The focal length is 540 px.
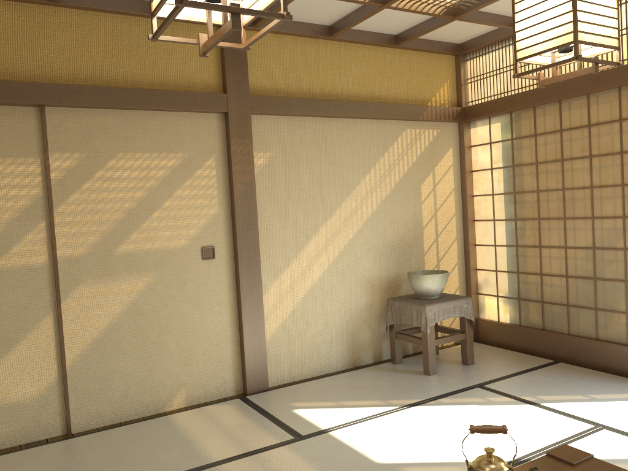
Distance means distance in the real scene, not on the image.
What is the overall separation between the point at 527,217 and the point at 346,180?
67.2 inches

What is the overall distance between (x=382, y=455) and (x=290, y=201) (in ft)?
7.24

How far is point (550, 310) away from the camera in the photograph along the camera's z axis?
4.85 meters

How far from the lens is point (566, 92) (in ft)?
14.6

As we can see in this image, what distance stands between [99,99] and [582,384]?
4.05 m

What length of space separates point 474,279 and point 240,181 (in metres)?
2.71

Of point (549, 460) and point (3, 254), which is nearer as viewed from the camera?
point (549, 460)

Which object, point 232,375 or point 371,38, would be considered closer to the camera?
point 232,375

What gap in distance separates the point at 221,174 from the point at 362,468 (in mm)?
2391

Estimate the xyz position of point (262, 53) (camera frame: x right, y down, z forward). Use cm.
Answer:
(-42, -148, 442)

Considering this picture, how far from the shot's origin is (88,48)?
12.3 ft

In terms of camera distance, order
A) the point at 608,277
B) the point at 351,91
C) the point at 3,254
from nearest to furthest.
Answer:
the point at 3,254
the point at 608,277
the point at 351,91

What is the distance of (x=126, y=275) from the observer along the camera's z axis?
3.91 meters

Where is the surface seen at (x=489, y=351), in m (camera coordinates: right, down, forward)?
(1.65, 1.09, 5.12)

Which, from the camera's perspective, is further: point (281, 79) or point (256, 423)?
point (281, 79)

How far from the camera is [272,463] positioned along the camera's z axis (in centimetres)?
308

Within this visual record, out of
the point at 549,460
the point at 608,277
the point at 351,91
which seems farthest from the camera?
the point at 351,91

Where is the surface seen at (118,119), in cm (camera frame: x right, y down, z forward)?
(-139, -82, 387)

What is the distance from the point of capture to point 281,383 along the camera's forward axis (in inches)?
178

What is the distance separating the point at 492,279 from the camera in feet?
17.7

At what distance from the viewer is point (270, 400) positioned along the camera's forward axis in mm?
4129

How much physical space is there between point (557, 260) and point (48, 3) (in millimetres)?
4415

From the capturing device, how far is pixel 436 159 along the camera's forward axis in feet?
17.6
